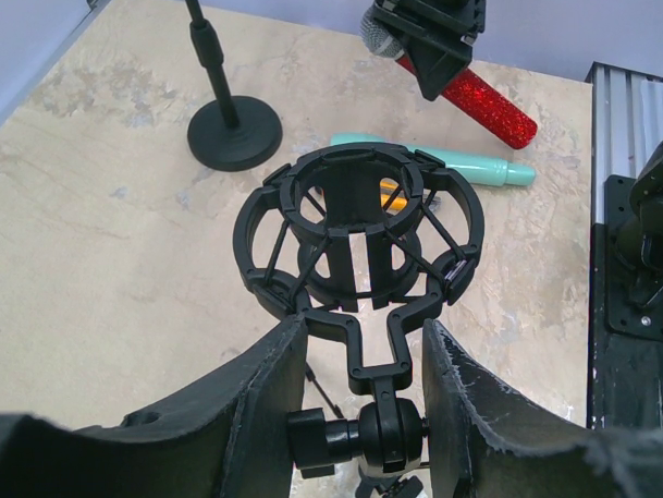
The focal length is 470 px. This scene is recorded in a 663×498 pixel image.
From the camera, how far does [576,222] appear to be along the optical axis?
1.648 ft

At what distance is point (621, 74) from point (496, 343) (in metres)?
0.45

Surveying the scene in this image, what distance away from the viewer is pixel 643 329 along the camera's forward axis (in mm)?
426

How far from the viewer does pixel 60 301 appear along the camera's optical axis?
0.49 meters

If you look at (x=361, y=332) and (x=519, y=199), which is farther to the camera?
(x=519, y=199)

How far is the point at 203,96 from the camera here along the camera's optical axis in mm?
621

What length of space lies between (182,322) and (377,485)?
0.24 meters

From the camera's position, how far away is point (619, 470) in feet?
0.10

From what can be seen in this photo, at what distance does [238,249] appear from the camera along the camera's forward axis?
17.3cm

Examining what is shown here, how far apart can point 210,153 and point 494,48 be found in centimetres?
42.2

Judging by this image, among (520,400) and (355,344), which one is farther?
(355,344)

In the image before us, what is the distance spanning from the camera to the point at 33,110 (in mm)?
619

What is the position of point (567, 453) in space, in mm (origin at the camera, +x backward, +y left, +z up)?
(-36, -19, -17)

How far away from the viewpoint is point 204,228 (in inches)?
20.53

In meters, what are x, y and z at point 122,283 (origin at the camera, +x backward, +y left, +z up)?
(-0.494, 0.206, -0.035)

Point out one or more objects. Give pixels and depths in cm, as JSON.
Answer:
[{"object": "shock mount", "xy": [357, 158], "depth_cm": 18.6}]

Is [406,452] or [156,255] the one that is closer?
[406,452]

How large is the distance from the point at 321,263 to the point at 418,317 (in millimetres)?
50
